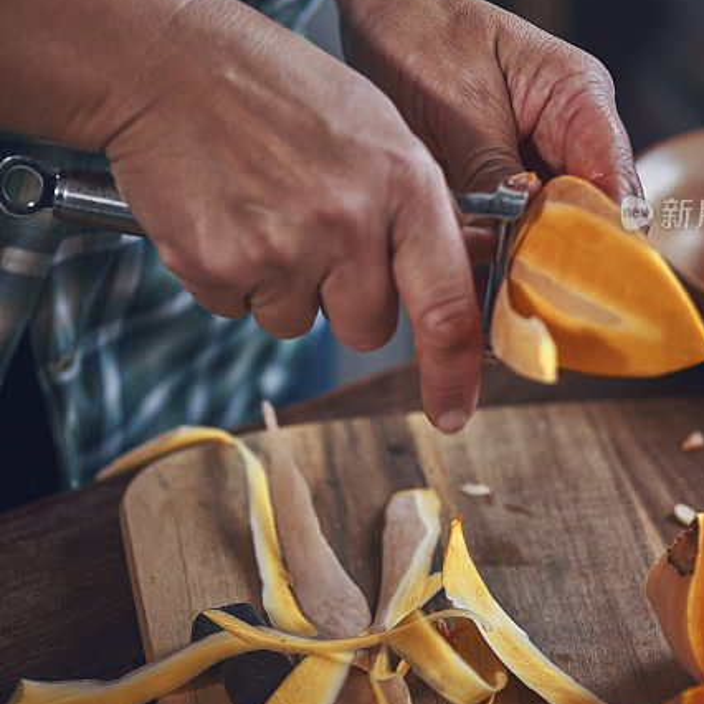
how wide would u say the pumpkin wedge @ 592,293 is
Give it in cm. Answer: 6.6
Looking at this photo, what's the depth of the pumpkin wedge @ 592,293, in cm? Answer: 73.6
